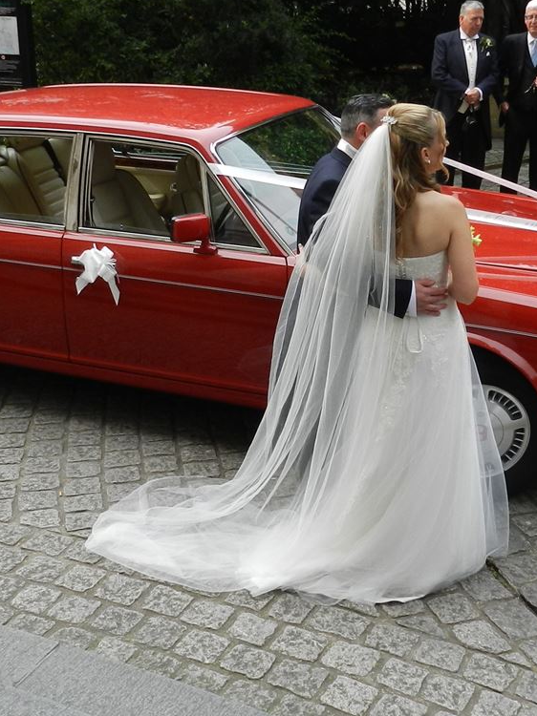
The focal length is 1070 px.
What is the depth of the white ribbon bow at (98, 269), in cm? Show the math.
Endpoints: (72, 256), (119, 303)
True size ≈ 31.9 cm
Size in the image = √((119 - 72)² + (303 - 256)²) = 66 px
Depth = focal length × true size / size in the image = 1070 × 31.9 / 66 = 517.2 cm
